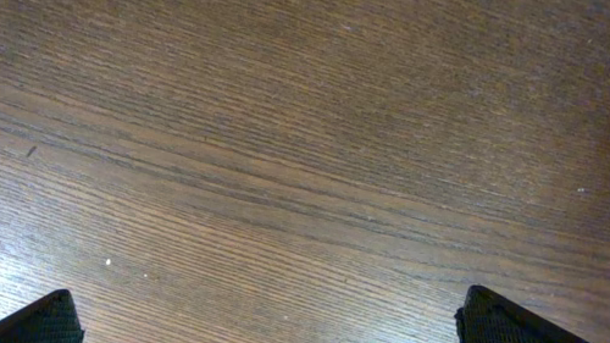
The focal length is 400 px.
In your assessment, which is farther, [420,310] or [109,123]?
[420,310]

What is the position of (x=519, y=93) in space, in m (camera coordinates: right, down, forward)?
(0.090, -0.033, 0.173)

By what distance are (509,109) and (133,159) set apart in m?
0.16

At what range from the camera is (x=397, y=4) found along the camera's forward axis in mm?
164

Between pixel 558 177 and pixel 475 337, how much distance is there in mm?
118

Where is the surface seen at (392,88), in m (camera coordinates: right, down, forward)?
(0.036, -0.035, 0.169)

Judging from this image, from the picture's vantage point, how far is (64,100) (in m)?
0.16

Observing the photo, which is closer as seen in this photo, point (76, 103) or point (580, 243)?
point (76, 103)

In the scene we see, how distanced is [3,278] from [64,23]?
12.0 cm

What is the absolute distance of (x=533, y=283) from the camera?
18.8cm

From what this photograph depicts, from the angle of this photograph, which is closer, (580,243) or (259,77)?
(259,77)

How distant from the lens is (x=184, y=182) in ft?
0.56

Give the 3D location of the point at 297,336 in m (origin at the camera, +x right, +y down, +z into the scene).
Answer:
(-0.004, 0.077, 0.185)

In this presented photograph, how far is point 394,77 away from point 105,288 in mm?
160

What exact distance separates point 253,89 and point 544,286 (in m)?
0.16

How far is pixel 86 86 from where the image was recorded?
0.528 ft

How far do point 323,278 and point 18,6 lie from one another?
0.17m

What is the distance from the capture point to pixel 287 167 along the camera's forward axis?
0.17 metres

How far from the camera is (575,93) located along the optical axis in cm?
17.5

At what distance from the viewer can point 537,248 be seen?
0.608 feet

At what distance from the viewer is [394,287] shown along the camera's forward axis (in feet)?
0.60
